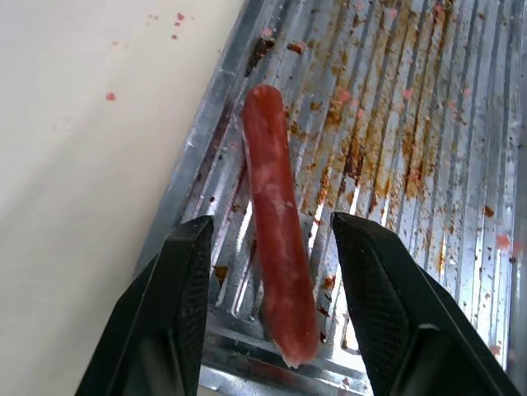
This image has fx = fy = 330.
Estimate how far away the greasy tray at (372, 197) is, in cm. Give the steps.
Real span ≈ 13.6 cm
Edge pixels: (165, 197), (514, 197)
Span in pixels = 514 - 165 = 349 px
Distance = focal length · real span / span in pixels = 330 · 13.6 / 349 = 12.9 cm
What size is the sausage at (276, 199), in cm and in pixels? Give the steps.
Real span ≈ 9.3 cm
Edge pixels: (263, 85), (296, 367)
Span in pixels = √((296 - 263)² + (367 - 85)²) = 284 px
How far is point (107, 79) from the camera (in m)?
0.127
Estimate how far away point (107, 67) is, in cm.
12.9
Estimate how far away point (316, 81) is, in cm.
13.7
